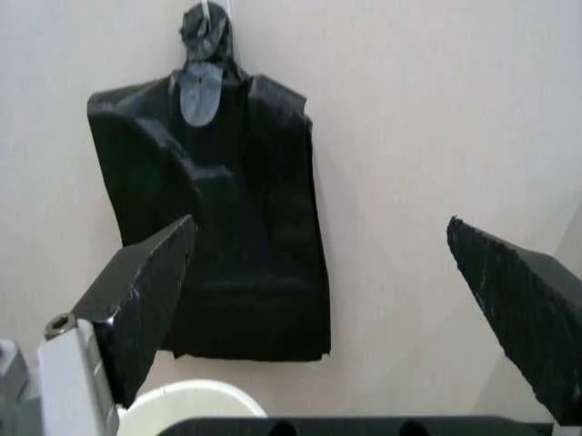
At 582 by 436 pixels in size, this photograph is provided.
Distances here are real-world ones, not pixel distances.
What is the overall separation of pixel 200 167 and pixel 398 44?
0.310m

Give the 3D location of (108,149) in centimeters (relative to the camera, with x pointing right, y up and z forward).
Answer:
(-24.5, 7.1, 39.9)

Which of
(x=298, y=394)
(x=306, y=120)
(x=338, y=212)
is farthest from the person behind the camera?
(x=298, y=394)

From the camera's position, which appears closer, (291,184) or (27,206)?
(291,184)

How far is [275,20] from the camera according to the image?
423 millimetres

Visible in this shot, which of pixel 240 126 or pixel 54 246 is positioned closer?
pixel 240 126

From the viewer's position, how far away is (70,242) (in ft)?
1.772

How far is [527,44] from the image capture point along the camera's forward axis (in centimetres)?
40.3

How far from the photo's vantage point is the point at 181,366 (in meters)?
0.587

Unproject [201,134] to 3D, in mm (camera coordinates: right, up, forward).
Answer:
(-119, 87, 406)

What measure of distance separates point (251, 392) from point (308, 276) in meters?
0.280

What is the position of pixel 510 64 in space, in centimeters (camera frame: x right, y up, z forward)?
(31.3, 16.2, 41.1)

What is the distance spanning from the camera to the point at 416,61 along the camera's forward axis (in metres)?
0.420

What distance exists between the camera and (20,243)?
55.0cm

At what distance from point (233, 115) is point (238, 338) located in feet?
0.850

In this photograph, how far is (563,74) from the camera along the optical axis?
40.8cm

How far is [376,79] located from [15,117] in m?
0.593

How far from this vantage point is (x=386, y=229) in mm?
482

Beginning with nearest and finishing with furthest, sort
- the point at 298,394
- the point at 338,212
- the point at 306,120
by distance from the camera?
1. the point at 306,120
2. the point at 338,212
3. the point at 298,394

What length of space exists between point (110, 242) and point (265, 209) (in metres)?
0.319

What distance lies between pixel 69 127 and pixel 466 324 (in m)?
0.722

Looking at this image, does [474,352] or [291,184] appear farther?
[474,352]

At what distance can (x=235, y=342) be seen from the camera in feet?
1.565
